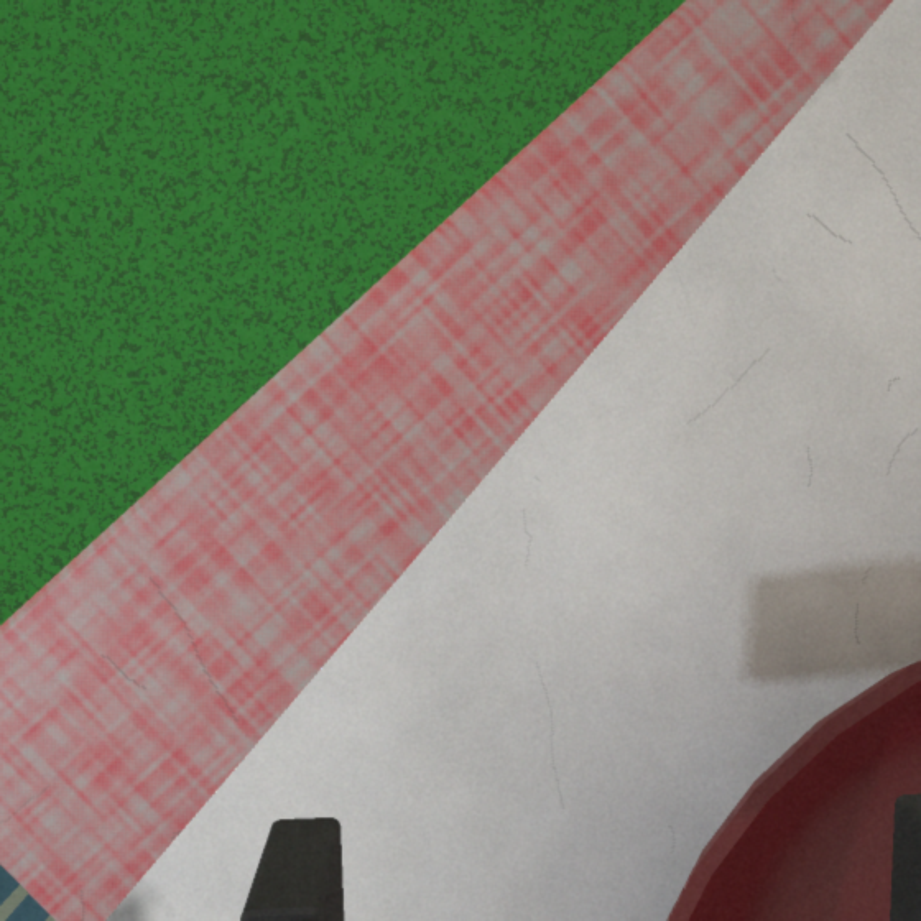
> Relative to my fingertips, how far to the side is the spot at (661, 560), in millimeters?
27 mm right.
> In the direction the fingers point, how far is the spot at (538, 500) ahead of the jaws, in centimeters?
~7.8 cm.
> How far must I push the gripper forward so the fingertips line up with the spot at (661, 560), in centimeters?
~7.7 cm.
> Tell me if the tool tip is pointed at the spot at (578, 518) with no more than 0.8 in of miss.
No.
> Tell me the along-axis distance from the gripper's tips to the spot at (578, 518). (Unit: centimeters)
~7.8 cm.
